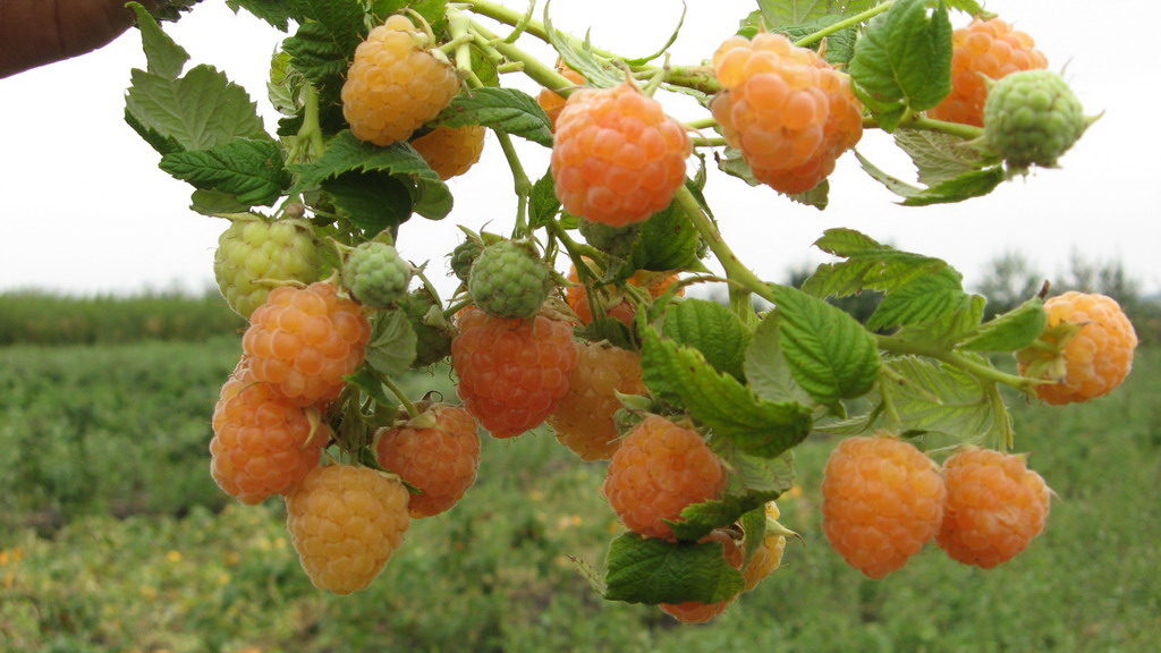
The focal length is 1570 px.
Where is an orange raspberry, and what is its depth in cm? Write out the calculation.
Location: (784, 110)
Opposite edges: (729, 39), (830, 172)
Apparent size = √((830 − 729)² + (172 − 39)²) = 167 px
Real size ≈ 2.8 cm
Distance from the camera = focal length × real size ÷ apparent size = 1570 × 2.8 ÷ 167 = 26.3 cm
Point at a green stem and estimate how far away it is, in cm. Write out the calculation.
Location: (932, 127)
Opposite edges: (863, 120), (982, 132)
Apparent size = √((982 − 863)² + (132 − 120)²) = 120 px
Real size ≈ 2.1 cm
Distance from the camera = focal length × real size ÷ apparent size = 1570 × 2.1 ÷ 120 = 27.5 cm
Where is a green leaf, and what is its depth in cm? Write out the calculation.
Location: (721, 399)
Opposite edges: (644, 354), (796, 443)
Apparent size = √((796 − 644)² + (443 − 354)²) = 176 px
Real size ≈ 2.9 cm
Distance from the camera = focal length × real size ÷ apparent size = 1570 × 2.9 ÷ 176 = 25.9 cm
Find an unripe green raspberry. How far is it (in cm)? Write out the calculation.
Location: (1032, 119)
Opposite edges: (983, 141), (1076, 99)
Apparent size = √((1076 − 983)² + (141 − 99)²) = 102 px
Real size ≈ 1.6 cm
Distance from the camera = focal length × real size ÷ apparent size = 1570 × 1.6 ÷ 102 = 24.6 cm
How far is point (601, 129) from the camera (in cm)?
25.1
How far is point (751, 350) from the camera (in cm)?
27.9
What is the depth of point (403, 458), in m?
0.31
